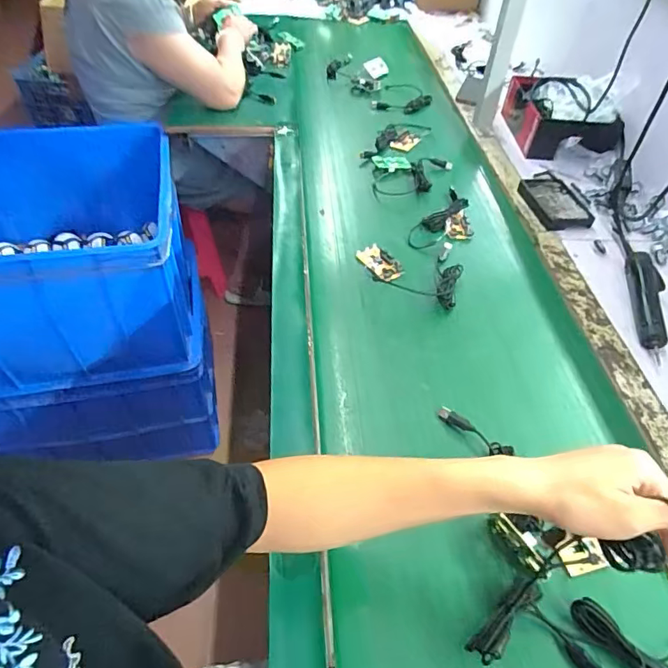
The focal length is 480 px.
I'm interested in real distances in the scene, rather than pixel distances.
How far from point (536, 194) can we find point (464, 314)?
0.411 metres

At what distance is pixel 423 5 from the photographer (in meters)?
2.055

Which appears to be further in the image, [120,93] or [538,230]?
[120,93]

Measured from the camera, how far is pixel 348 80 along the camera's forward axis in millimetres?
1398

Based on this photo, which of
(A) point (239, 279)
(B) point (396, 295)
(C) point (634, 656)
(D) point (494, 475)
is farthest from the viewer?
(A) point (239, 279)

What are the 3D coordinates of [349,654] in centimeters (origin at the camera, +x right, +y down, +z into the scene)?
(1.6, 31.3, 45.7)

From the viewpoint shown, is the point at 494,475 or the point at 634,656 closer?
the point at 494,475

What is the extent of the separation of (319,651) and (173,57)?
128.0 centimetres

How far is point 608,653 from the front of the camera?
0.435m

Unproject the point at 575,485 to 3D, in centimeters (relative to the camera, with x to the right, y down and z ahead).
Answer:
(17.5, 11.0, 34.0)

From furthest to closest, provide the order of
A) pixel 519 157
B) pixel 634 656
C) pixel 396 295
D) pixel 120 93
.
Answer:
pixel 120 93 > pixel 519 157 > pixel 396 295 > pixel 634 656

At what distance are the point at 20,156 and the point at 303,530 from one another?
1.289m

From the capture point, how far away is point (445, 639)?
0.450 m

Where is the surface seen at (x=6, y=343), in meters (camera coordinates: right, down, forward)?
(-0.646, 0.020, 0.959)

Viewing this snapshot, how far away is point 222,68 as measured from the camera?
1216 mm

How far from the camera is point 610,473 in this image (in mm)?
341

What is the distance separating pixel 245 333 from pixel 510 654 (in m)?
1.556

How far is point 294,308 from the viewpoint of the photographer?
2.327 ft

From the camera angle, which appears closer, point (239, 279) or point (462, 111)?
point (462, 111)

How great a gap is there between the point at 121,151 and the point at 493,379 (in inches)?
42.88

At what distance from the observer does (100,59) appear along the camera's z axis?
3.968ft

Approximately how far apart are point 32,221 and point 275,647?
52.24 inches

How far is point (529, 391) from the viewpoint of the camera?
66.1 cm
